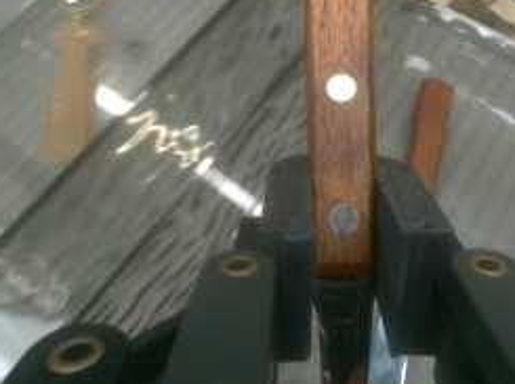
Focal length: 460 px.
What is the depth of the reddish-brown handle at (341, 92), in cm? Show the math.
Actual size ≈ 1.2 cm
Edge pixels: (307, 93), (370, 92)
Apparent size = √((370 - 307)² + (93 - 92)²) = 63 px
Depth = focal length · actual size / apparent size = 460 · 1.2 / 63 = 8.8 cm
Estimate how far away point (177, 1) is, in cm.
27.1
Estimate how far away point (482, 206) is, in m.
0.22
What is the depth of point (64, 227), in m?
0.16
